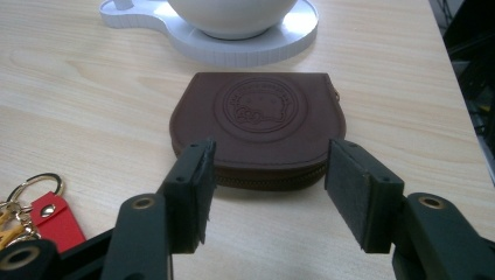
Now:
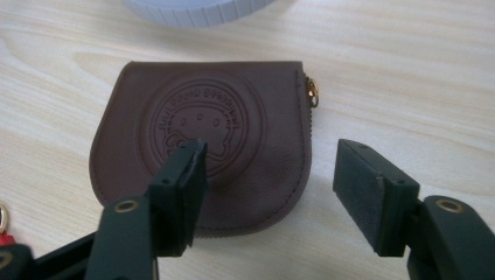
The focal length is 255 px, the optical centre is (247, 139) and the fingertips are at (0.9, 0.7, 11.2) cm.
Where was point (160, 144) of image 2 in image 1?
[231, 112]
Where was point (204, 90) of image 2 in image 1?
[262, 84]
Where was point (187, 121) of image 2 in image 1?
[251, 100]
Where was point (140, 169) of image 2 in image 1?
[216, 128]
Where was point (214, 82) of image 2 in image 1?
[269, 80]
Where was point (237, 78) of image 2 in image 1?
[285, 79]
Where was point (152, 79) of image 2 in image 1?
[220, 79]
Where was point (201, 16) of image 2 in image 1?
[243, 59]
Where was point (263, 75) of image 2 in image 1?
[300, 79]
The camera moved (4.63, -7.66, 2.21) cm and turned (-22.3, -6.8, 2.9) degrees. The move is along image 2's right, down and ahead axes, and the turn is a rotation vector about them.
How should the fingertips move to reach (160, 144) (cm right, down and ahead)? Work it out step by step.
In image 1: (231, 112)
Lens distortion: small
Without the rotation = (231, 112) rotated by (22.3, 6.8, -2.9) degrees = (257, 2)
Shift in y = 2 − 144 = -142 px
Pixels from centre = 2 − 139 = -137 px
Depth = (focal length × move down − pixels from centre × move ahead) / shift = (255 × (-7.66) − (-137) × 2.21) / (-142) = (-1953.3 − (-302.77)) / (-142) = -1650.53 / (-142) = 11.6 cm
Right of the camera = (x − centre x) × depth / focal length = (160 − 247) × 11.6 / 255 = -4.0 cm
Down from the camera = (y − centre y) × depth / focal length = (144 − 139) × 11.6 / 255 = 0.2 cm
From the fingertips = (right, down, depth) − fingertips = (-4.0, 0.2, 11.6) − (0.9, 0.7, 11.2) = (-4.9, -0.5, 0.4) cm
Between the fingers? maybe
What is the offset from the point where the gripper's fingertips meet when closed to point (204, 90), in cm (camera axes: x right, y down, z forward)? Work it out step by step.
In image 1: (262, 84)
Lens distortion: small
Without the rotation = (262, 84) rotated by (22.3, 6.8, -2.9) degrees = (293, -40)
Shift in y = -40 − 90 = -130 px
Pixels from centre = -40 − 139 = -179 px
Depth = (focal length × move down − pixels from centre × move ahead) / shift = (255 × (-7.66) − (-179) × 2.21) / (-130) = (-1953.3 − (-395.59)) / (-130) = -1557.71 / (-130) = 12.0 cm
Right of the camera = (x − centre x) × depth / focal length = (204 − 247) × 12.0 / 255 = -2.0 cm
Down from the camera = (y − centre y) × depth / focal length = (90 − 139) × 12.0 / 255 = -2.3 cm
From the fingertips = (right, down, depth) − fingertips = (-2.0, -2.3, 12.0) − (0.9, 0.7, 11.2) = (-2.9, -3.0, 0.8) cm
Between the fingers? no
